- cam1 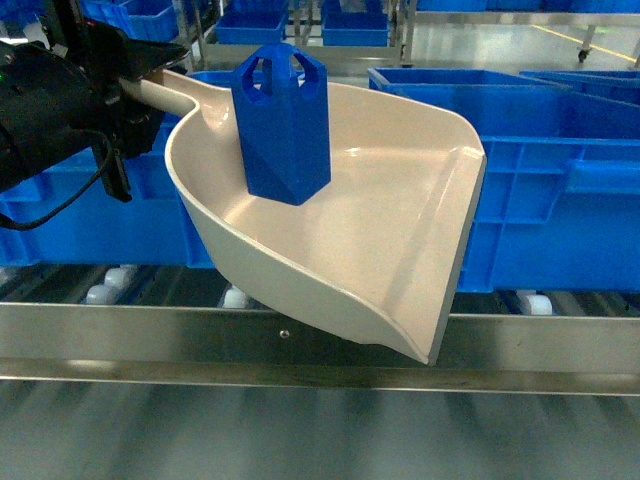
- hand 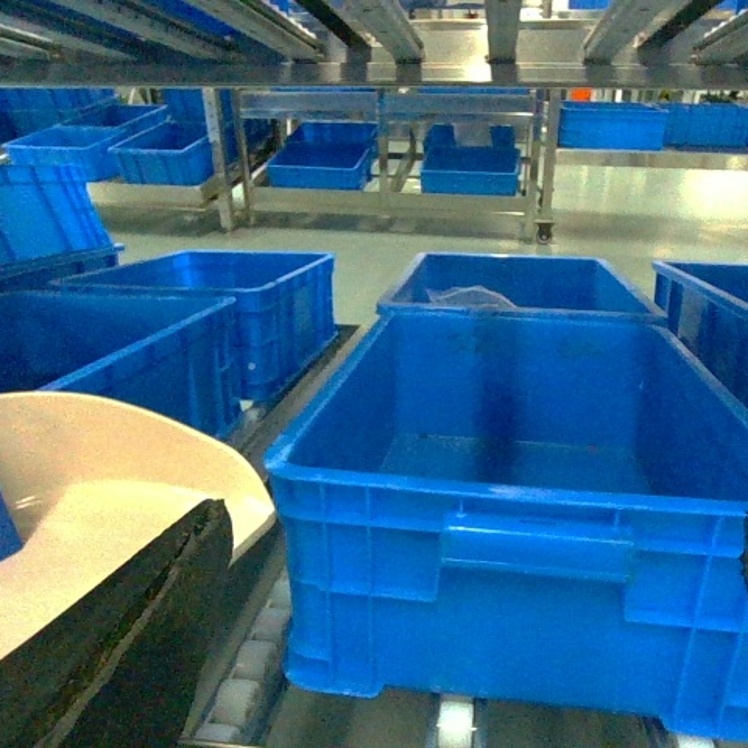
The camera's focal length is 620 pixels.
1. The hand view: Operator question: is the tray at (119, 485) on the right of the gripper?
Nope.
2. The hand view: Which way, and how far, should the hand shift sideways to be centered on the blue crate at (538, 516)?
5.0 cm right.
